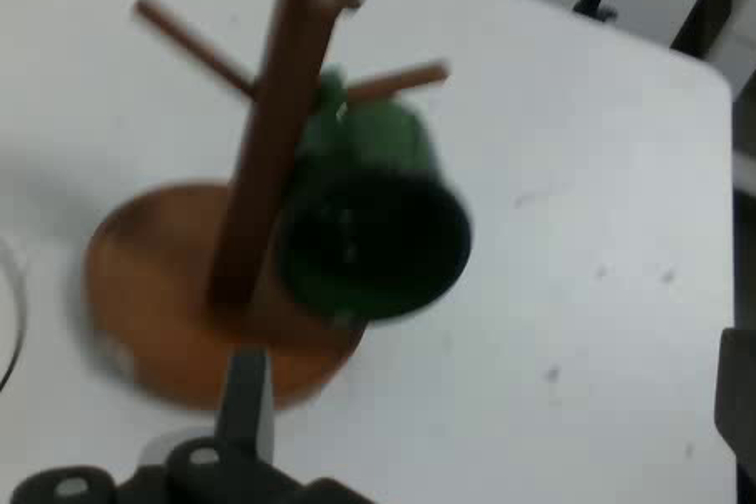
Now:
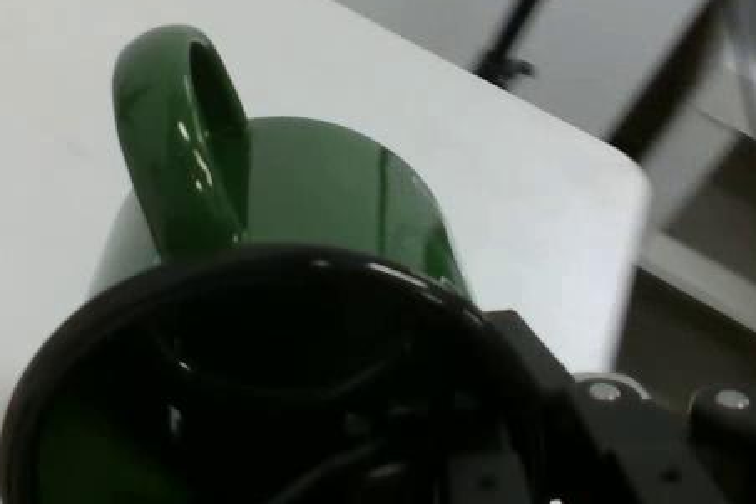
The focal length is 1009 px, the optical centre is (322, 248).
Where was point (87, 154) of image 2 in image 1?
hidden
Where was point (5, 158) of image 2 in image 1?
hidden
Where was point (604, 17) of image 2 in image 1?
out of view
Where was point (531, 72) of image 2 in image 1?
[615, 15]
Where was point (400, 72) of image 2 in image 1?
[542, 26]
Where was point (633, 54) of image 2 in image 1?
out of view
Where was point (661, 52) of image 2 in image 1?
out of view
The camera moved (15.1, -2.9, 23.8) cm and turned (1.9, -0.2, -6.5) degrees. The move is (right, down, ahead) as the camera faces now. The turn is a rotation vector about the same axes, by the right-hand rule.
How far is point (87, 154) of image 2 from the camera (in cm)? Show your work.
Same point in image 1: hidden, so can't triangulate
Depth ≈ 44.8 cm
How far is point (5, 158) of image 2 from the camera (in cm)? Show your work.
Same point in image 1: hidden, so can't triangulate
Depth ≈ 43.0 cm
